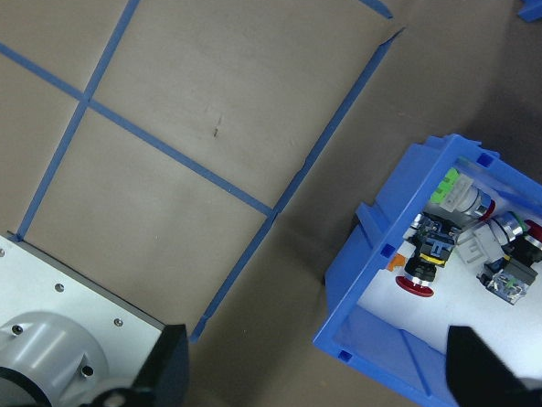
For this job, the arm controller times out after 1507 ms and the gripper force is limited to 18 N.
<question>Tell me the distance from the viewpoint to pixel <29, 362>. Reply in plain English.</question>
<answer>Pixel <29, 362> sits 43.3 cm from the camera.</answer>
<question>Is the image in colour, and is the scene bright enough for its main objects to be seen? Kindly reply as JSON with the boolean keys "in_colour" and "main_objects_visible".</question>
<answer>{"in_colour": true, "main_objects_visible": true}</answer>
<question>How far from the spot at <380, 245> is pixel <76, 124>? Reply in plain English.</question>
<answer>In the real scene, pixel <76, 124> and the spot at <380, 245> are separated by 34.8 cm, point to point.</answer>
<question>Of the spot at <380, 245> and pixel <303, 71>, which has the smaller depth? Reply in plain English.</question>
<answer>Of the two, the spot at <380, 245> and pixel <303, 71>, the one nearest the camera is the spot at <380, 245>.</answer>
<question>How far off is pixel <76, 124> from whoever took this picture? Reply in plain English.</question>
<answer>Pixel <76, 124> lies at roughly 46.3 cm from the camera.</answer>
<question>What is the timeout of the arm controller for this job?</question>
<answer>1507 ms</answer>
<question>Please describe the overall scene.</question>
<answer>A brown work surface is marked with a grid of blue lines, and a blue bin with a white interior base stands at the right. The bin holds several small electrical components, some with red or green parts. A pale metal plate with a cylindrical fixture occupies the lower left, and dark gripper parts protrude at the bottom edge.</answer>
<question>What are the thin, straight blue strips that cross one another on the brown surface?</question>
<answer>They appear to be strips of blue adhesive tape.</answer>
